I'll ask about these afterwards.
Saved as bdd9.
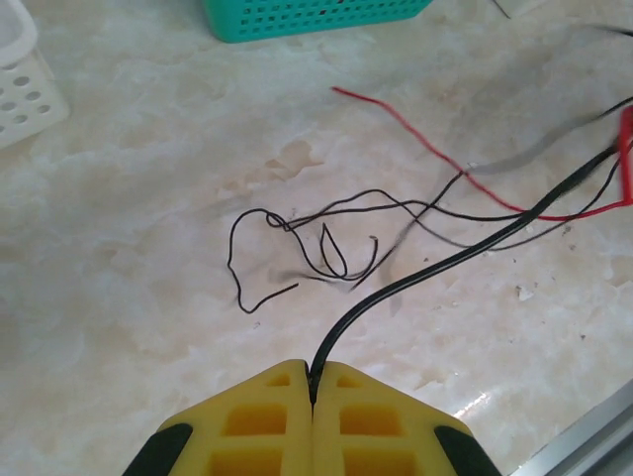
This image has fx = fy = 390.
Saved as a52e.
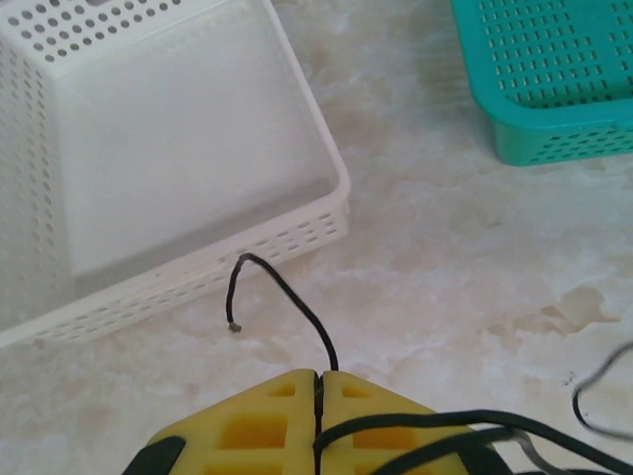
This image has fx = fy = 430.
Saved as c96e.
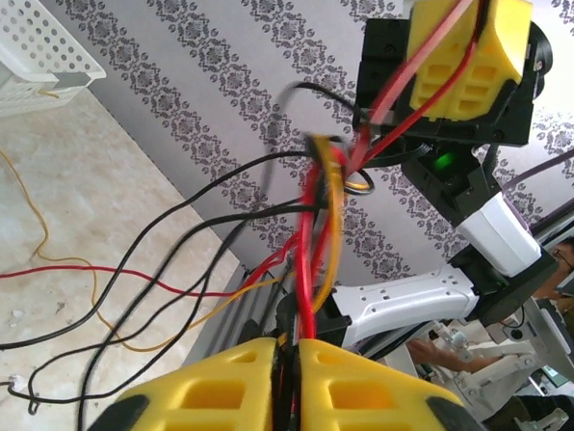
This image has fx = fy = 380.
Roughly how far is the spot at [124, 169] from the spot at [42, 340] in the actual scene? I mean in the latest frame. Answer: Roughly 34.4 centimetres
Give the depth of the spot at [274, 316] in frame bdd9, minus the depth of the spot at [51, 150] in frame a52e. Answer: -13.9 centimetres
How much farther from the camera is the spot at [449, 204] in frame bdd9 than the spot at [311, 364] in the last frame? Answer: 24.6 centimetres
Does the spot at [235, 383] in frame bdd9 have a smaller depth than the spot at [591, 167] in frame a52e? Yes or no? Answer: Yes
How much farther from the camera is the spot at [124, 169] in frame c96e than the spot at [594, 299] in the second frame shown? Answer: 31.6 centimetres
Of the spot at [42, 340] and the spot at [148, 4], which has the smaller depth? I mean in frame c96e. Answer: The spot at [42, 340]
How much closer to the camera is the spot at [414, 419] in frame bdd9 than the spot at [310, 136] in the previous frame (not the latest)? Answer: 29.2 centimetres
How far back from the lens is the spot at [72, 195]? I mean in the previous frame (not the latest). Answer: Roughly 39.5 centimetres
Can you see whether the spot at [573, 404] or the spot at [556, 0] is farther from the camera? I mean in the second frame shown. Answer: The spot at [556, 0]
